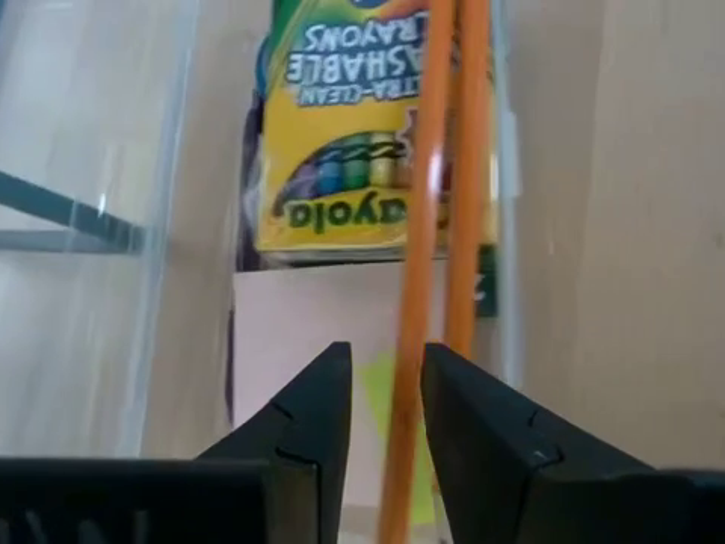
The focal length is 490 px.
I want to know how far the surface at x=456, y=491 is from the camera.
0.077 metres

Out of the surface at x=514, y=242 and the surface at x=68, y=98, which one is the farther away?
The surface at x=68, y=98

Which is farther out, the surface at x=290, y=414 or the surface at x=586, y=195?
The surface at x=586, y=195

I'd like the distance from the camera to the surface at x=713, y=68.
0.153 metres

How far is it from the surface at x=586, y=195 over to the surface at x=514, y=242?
0.026 metres

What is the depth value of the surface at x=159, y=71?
0.243 metres

